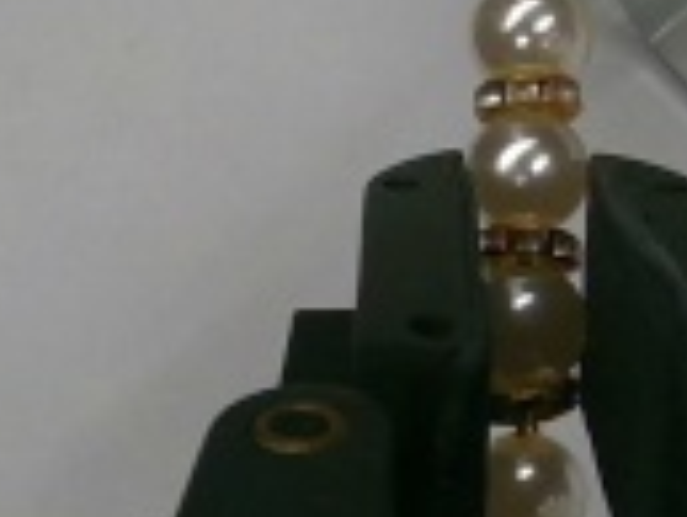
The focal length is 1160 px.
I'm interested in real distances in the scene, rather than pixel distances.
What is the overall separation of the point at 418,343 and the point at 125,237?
133mm

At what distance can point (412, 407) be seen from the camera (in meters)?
0.080

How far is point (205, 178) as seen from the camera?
8.04 inches

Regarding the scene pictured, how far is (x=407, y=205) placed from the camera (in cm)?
9.9

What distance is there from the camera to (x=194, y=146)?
8.13 inches

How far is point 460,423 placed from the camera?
0.081m

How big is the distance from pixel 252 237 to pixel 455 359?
0.399 ft

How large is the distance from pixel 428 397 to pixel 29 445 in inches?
5.39

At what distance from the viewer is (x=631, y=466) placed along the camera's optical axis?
0.091 meters

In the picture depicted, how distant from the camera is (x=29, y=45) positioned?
0.222m

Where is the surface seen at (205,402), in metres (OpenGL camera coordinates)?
(-0.022, -0.024, -0.194)

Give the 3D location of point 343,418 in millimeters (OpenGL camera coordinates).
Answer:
(0, -10, -76)

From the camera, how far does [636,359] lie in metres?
0.090

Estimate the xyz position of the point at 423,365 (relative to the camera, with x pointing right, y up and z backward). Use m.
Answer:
(0.006, -0.007, -0.080)

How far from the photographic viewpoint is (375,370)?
0.264 feet
